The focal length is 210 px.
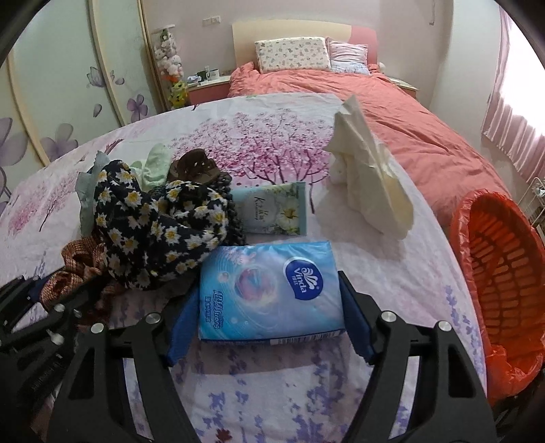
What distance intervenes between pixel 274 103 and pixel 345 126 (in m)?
0.230

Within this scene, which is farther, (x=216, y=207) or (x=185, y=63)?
(x=185, y=63)

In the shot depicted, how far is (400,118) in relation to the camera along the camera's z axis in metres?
0.883

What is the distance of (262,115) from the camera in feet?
0.913

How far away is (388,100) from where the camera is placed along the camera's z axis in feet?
3.510

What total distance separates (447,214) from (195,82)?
2.005 meters

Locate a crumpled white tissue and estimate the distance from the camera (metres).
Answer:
[371,177], 0.128 metres

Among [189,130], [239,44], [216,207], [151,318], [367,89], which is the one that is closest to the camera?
[151,318]

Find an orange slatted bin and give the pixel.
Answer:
(504,273)

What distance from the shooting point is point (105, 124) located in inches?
39.46

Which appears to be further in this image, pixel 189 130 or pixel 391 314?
pixel 189 130

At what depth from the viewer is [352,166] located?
0.140 meters

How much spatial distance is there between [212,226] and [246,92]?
130.3 centimetres

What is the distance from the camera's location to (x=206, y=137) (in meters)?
0.246

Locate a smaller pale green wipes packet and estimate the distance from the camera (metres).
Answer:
(273, 211), 0.141 metres

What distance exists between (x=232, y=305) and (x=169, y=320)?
3.1cm

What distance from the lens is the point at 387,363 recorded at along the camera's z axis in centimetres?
4.8

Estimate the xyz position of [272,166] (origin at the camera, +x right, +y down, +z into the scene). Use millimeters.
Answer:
(0, -54, 196)

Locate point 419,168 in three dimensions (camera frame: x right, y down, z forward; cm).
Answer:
(50.2, -18.4, 57.1)

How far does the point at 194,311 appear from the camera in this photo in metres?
0.089

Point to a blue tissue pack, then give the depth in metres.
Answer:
[273,290], 0.096 metres
